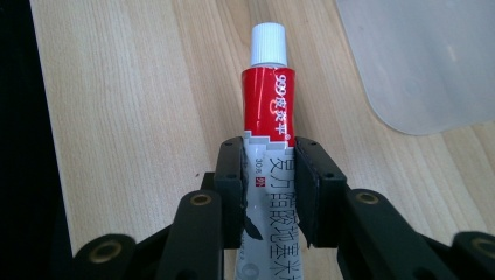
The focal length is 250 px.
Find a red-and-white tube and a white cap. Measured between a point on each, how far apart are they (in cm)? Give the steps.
Red-and-white tube: at (269, 254), depth ≈ 9.0 cm
White cap: at (269, 32), depth ≈ 9.6 cm
Difference in the image plane ≈ 8.2 cm
Depth difference = 9.6 − 9.0 = 0.6 cm
Total distance = √(difference in the image plane² + depth difference²) = √(8.2² + 0.6²) = 8.2 cm
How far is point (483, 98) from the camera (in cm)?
14.8
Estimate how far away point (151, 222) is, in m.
0.136
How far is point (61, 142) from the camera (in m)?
0.142
